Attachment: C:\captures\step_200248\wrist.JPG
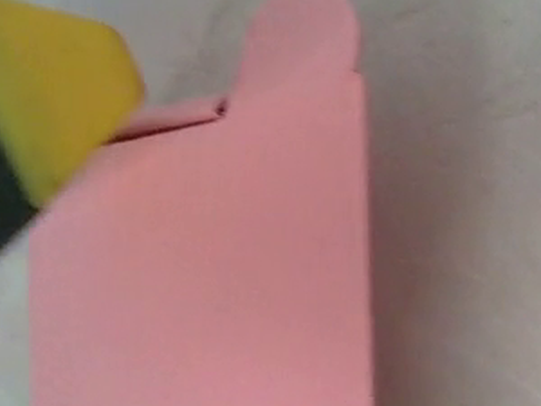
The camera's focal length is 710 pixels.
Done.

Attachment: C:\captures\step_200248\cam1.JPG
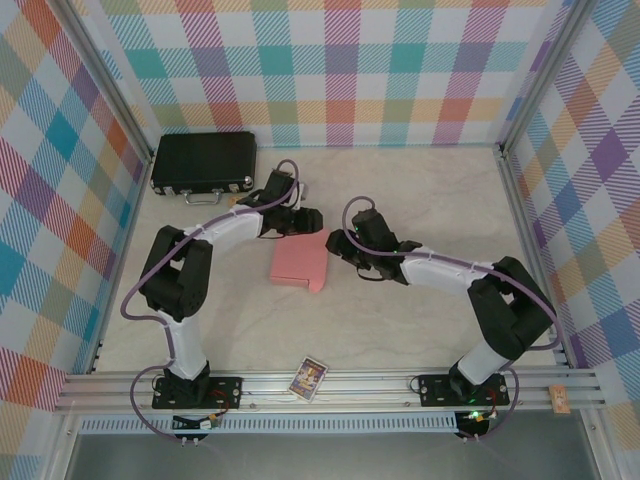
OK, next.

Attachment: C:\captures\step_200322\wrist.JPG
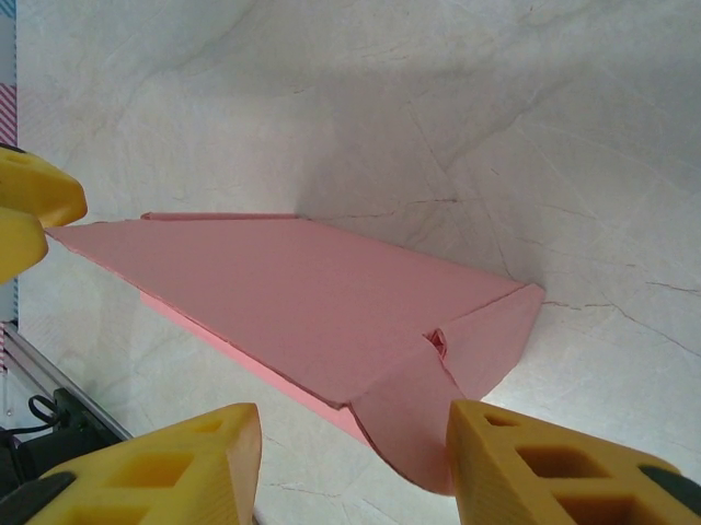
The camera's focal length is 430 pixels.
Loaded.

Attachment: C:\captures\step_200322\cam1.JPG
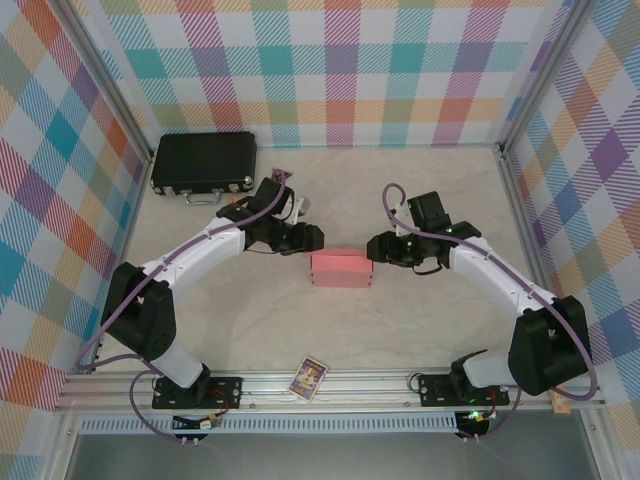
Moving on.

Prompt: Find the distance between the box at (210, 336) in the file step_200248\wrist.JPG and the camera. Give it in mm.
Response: Around 178 mm

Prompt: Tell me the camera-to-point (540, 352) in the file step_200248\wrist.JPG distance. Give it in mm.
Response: Around 157 mm

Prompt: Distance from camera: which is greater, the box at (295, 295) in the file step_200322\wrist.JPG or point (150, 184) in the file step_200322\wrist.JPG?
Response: Point (150, 184) in the file step_200322\wrist.JPG

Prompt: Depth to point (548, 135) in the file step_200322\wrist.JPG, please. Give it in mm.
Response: Around 185 mm

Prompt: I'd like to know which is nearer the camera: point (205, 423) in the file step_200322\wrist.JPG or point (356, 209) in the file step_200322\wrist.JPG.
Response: Point (205, 423) in the file step_200322\wrist.JPG

